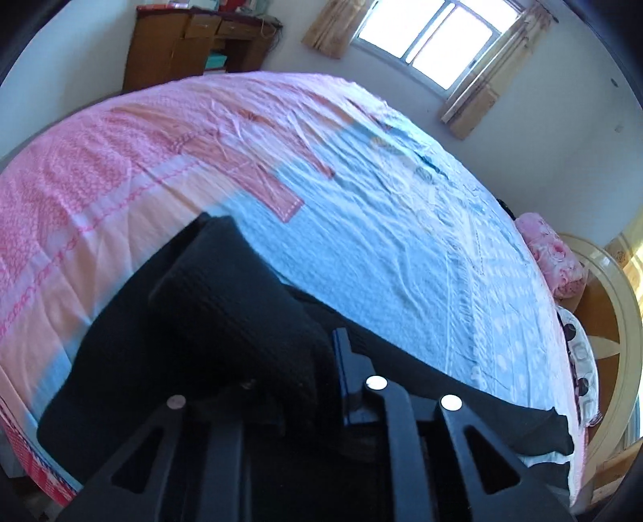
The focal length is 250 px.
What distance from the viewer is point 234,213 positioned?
0.173 meters

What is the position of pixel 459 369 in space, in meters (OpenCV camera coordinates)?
(0.155, 0.101, 0.216)

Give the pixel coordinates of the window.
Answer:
(437, 36)

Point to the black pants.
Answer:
(225, 321)

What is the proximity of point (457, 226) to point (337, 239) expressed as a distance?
341 mm

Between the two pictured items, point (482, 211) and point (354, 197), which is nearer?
point (354, 197)

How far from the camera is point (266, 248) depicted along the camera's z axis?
172 mm

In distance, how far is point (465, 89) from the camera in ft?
4.007

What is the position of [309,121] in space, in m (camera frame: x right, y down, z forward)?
(-0.007, -0.242, 0.334)

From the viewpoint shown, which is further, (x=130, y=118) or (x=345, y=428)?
(x=130, y=118)

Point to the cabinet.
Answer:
(193,43)

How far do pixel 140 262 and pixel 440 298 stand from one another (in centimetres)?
29.2

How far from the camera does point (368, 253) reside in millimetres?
235

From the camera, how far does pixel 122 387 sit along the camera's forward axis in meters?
0.082

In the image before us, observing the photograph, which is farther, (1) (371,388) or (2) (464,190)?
(2) (464,190)

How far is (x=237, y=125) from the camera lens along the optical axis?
9.17 inches

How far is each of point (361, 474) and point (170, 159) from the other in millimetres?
268

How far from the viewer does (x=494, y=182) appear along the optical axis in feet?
5.518

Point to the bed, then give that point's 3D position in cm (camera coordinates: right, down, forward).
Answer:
(361, 200), at (5.9, -9.1, 29.0)

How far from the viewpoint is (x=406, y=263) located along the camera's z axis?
26.3 cm

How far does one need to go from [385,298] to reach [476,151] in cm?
220.5
